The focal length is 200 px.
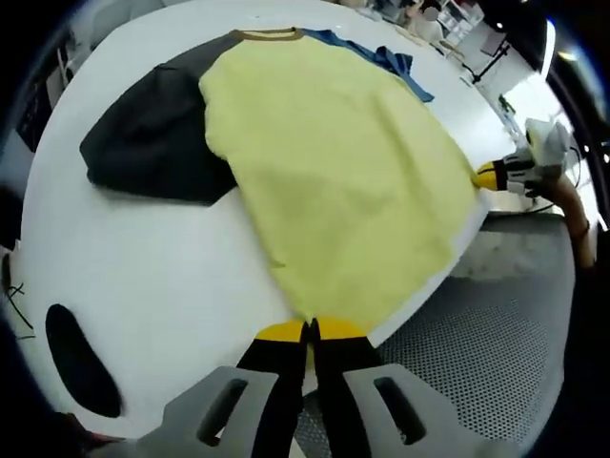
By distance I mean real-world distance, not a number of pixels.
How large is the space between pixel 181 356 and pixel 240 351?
42mm

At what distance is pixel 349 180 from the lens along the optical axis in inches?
6.19

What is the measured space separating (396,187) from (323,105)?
0.11m

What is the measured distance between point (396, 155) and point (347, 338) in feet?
0.61

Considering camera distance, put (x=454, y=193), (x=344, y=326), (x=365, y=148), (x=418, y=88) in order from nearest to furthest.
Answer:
(x=344, y=326), (x=365, y=148), (x=454, y=193), (x=418, y=88)

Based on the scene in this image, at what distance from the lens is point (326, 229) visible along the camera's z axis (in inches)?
5.30

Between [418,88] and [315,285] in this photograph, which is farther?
[418,88]

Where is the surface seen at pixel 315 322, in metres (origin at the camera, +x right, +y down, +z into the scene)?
(0.003, 0.053, 0.105)

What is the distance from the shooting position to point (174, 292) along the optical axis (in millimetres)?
104

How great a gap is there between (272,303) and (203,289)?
0.149ft

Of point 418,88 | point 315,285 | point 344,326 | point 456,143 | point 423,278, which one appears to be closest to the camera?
point 344,326

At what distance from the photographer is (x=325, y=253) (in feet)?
0.43

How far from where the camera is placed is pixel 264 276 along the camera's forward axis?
0.12 m

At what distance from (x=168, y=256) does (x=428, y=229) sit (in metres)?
0.22

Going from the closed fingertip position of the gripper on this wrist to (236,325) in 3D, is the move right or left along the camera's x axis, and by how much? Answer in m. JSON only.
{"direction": "left", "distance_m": 0.043}

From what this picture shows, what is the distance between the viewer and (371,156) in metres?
0.18

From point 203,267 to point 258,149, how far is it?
90 millimetres

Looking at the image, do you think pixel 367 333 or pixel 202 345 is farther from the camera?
pixel 367 333

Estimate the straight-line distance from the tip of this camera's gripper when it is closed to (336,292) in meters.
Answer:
0.02

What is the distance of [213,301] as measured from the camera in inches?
4.38

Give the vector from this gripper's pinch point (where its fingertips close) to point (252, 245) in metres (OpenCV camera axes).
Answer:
(-0.035, -0.040, 0.004)

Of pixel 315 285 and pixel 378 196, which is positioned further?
pixel 378 196

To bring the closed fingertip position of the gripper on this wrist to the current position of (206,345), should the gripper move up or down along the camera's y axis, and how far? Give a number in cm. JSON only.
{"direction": "down", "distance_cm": 2.4}

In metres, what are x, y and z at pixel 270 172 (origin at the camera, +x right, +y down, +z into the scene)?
(-0.027, -0.038, 0.131)

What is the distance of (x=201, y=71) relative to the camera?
0.15 metres

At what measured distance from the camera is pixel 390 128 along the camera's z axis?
203 millimetres

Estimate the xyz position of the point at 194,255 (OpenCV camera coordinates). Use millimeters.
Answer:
(-74, 17, 115)
